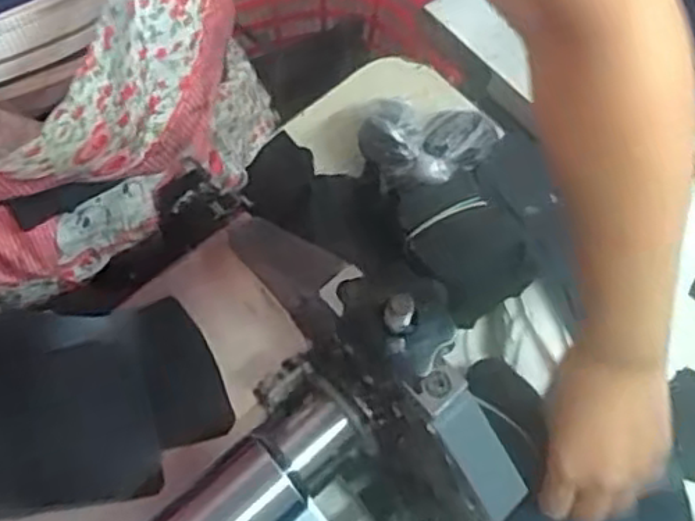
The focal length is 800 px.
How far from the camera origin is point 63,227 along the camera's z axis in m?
0.47

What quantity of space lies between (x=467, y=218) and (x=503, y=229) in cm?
2.7

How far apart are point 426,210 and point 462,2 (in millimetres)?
226

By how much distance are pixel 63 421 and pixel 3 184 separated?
124mm

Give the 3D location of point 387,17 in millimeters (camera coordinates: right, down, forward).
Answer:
(71, -441, 1407)

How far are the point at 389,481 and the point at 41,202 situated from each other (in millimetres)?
245

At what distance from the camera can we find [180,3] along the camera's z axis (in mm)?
303

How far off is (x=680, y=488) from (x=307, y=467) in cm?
33.0

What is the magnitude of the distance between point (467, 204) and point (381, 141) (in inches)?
3.45

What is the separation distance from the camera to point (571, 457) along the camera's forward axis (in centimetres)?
47.7

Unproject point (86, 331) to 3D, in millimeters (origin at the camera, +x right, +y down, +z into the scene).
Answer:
(-138, 36, 427)

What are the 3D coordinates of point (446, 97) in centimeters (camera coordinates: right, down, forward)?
(8.7, -14.5, 69.9)

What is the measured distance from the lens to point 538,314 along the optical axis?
1.969ft

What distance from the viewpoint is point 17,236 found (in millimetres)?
458

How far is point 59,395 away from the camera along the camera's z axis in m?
0.41

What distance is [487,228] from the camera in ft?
1.97

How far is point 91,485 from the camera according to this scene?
40.4 centimetres

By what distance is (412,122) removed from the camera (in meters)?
0.65
